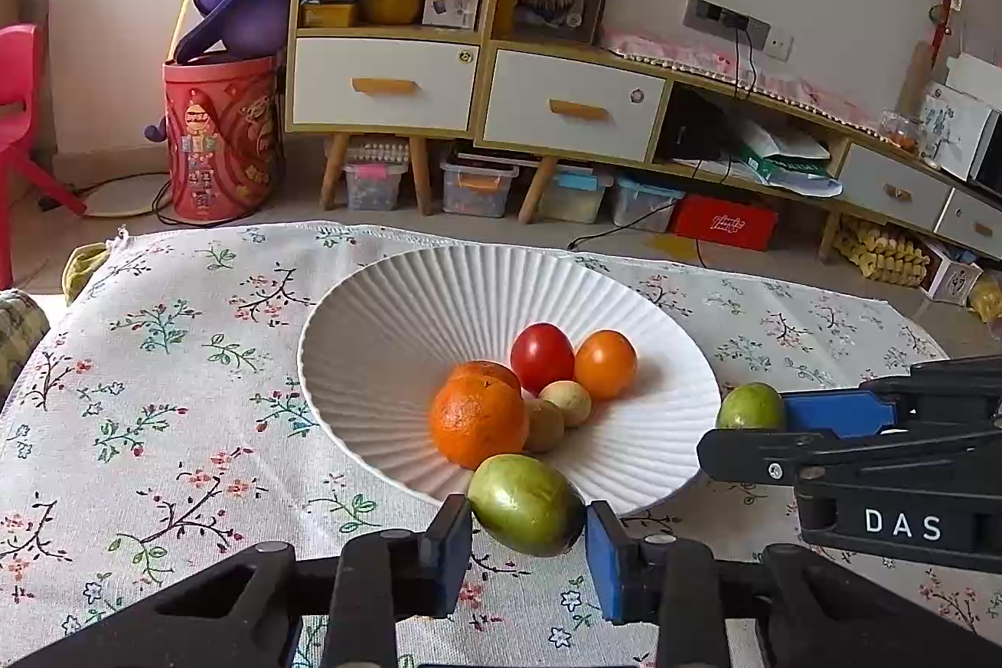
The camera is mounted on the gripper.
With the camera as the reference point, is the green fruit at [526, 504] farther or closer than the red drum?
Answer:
closer
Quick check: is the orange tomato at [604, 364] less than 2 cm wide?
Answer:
nope
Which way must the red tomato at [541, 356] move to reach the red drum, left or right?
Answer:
left
